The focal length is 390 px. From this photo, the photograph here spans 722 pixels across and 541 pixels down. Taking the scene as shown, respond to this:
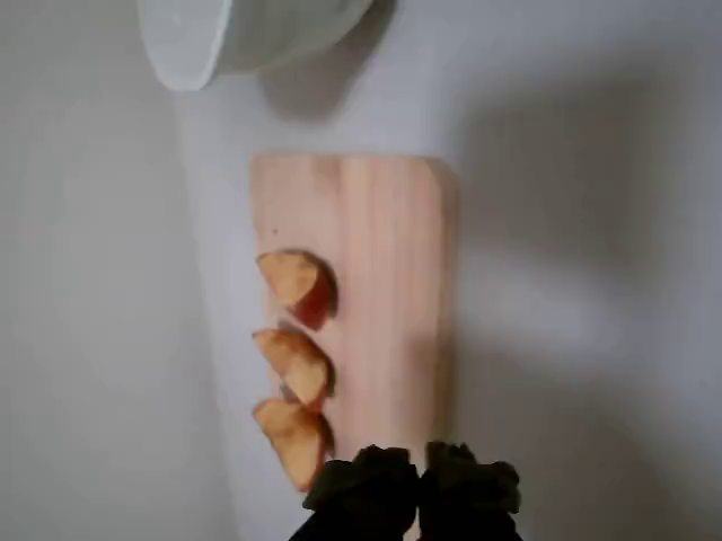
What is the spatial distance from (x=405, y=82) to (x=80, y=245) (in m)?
0.164

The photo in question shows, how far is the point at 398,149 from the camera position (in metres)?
0.085

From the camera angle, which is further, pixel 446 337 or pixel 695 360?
pixel 446 337

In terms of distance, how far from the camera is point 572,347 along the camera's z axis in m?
0.068

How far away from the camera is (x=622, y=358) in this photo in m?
0.062

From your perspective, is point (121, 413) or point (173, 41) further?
point (121, 413)

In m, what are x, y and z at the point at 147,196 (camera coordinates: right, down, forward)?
(-0.087, -0.048, 0.188)

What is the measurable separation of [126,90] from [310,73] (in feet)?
0.381

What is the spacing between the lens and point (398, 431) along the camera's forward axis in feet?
0.329

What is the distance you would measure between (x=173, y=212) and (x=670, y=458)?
20.1 centimetres

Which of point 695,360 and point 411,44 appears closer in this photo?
point 695,360

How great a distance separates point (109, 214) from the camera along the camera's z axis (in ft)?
0.596

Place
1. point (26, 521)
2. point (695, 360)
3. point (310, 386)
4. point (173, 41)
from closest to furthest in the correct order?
point (695, 360) → point (173, 41) → point (310, 386) → point (26, 521)

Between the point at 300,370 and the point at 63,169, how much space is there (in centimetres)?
14.2

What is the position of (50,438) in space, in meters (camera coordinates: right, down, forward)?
(-0.137, 0.070, 0.193)

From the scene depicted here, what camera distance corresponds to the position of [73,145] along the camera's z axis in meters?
0.169

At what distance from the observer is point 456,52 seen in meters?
0.070

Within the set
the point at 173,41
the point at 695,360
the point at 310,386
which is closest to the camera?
the point at 695,360

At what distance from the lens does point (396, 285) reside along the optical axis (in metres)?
0.088

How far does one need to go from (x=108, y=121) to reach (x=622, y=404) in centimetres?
20.5

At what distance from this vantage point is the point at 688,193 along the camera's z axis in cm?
5.1

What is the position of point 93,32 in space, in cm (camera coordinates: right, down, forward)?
(-9.8, -11.0, 16.2)

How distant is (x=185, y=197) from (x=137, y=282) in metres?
0.049
